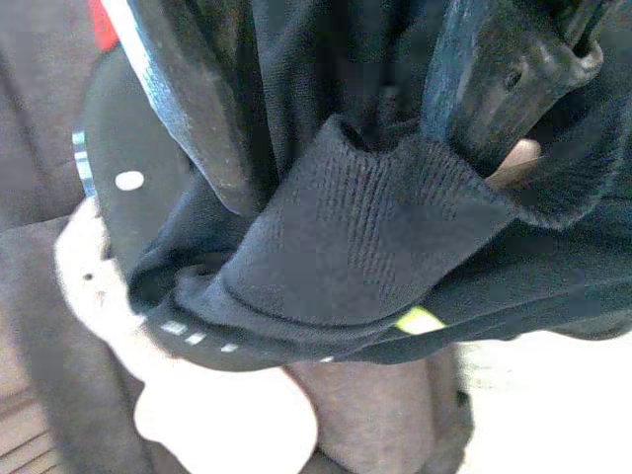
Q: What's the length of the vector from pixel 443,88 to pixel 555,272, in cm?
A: 5.8 centimetres
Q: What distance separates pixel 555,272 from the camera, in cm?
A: 9.6 centimetres
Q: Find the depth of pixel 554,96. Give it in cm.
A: 5.9 centimetres
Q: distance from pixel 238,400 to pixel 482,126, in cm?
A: 81.0 centimetres
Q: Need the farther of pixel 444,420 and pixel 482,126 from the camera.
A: Pixel 444,420
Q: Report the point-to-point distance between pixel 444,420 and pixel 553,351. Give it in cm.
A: 28.4 centimetres
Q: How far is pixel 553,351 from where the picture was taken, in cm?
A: 83.6 centimetres
